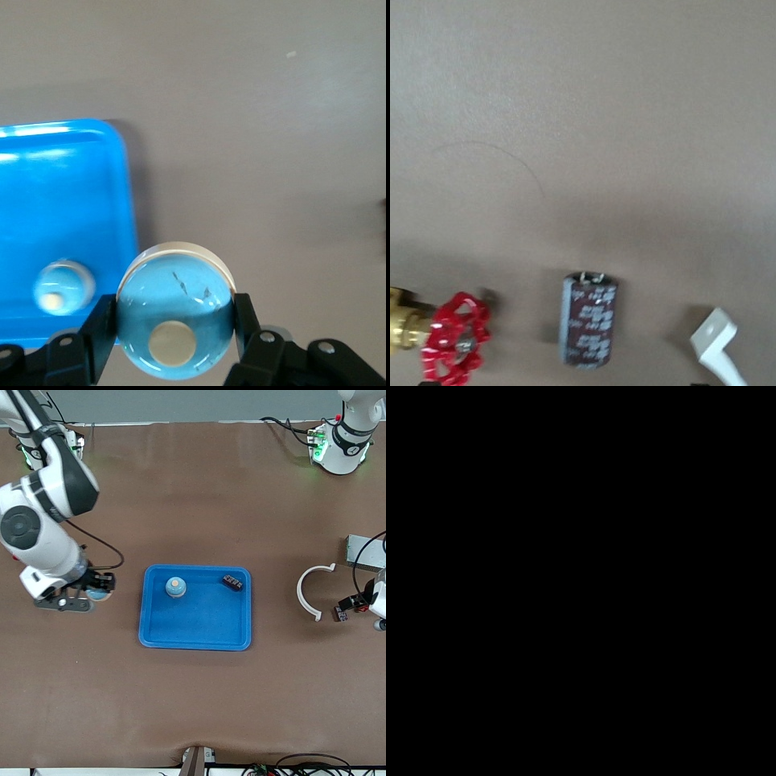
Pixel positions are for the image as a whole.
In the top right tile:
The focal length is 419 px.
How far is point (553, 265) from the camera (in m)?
0.24
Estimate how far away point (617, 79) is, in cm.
22.1
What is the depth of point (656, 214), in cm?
23.6
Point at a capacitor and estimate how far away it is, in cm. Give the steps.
Position in the image: (589, 320)
Endpoints: (582, 367), (591, 272)
Span in the image = √((591 - 582)² + (367 - 272)²) = 95 px
True span ≈ 5.3 cm
Depth = focal length × true span / span in the image = 419 × 5.3 / 95 = 23.4 cm
